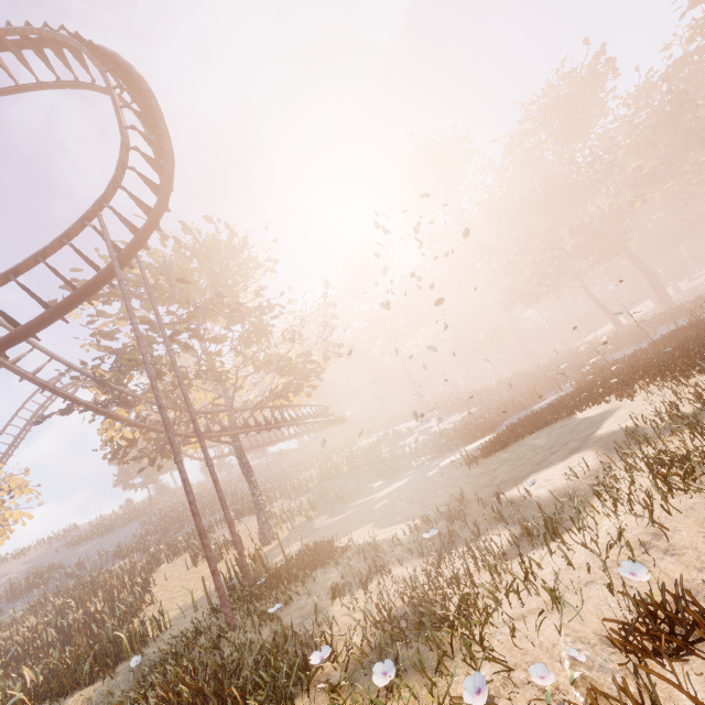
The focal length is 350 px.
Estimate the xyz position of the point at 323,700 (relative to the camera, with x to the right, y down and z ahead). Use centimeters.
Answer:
(-33, 397, 403)

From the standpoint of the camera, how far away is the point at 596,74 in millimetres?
47031

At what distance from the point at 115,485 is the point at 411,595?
60765mm

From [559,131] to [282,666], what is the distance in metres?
63.7

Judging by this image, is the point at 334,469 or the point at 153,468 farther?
the point at 153,468

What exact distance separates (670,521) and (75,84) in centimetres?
2308

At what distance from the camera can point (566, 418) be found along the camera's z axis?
38.0ft

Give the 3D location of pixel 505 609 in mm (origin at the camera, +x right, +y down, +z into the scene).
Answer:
(1748, 2947, 4039)

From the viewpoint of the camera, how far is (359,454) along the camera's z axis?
3319 centimetres

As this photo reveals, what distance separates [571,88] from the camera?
162ft

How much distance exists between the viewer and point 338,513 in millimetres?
19172

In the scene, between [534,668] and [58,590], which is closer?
[534,668]

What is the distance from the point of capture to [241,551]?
959cm

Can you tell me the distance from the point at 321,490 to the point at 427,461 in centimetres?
867

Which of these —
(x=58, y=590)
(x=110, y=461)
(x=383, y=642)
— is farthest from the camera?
(x=58, y=590)

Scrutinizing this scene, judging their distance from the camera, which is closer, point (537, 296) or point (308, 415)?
point (308, 415)

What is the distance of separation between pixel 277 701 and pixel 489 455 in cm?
952

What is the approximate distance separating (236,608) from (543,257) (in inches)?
1793

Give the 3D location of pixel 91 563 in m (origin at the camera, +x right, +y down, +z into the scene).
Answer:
(-23.01, 18.64, 31.14)

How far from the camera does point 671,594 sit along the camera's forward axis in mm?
2947

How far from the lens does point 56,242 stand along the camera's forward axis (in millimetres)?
10188

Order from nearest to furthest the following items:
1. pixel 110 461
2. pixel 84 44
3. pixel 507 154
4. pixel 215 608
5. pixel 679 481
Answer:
pixel 679 481 < pixel 215 608 < pixel 84 44 < pixel 110 461 < pixel 507 154

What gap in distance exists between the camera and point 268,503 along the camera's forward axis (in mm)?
28797
